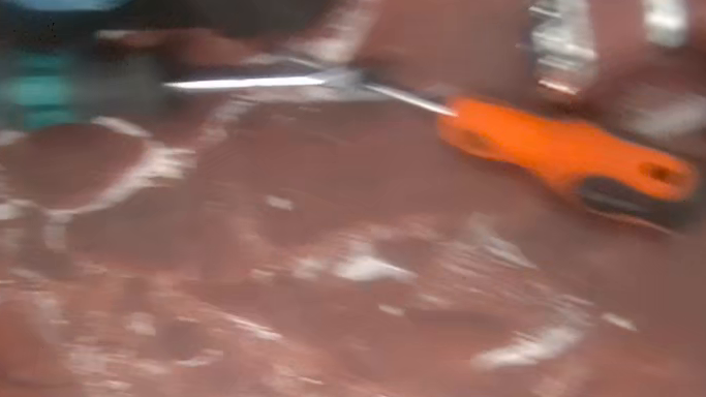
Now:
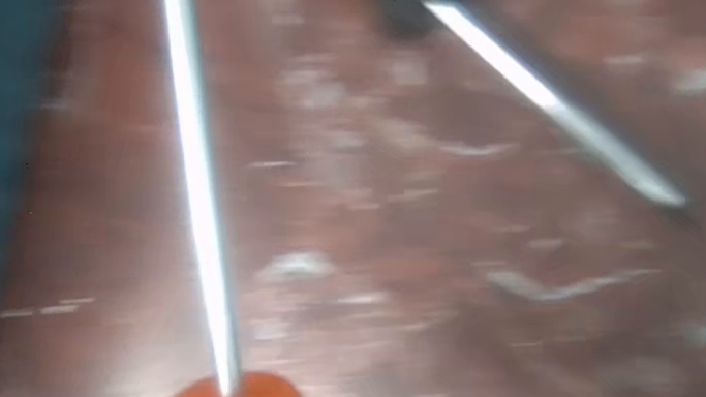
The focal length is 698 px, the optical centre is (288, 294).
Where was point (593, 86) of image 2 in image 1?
[251, 294]
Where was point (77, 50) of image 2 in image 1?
out of view
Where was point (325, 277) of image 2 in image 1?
out of view
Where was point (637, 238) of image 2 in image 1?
[310, 377]
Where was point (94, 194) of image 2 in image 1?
out of view
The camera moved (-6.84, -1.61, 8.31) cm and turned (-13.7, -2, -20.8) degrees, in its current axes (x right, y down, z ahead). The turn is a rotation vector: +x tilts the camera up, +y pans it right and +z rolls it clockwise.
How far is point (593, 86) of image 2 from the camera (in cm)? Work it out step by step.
Match in image 1: (251, 294)
Lens distortion: small, but non-square pixels can throw off triangulation
Depth by eye ≈ 17.2 cm
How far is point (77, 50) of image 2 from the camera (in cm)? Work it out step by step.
Match in image 1: out of view, so can't triangulate
Depth by eye ≈ 20.9 cm
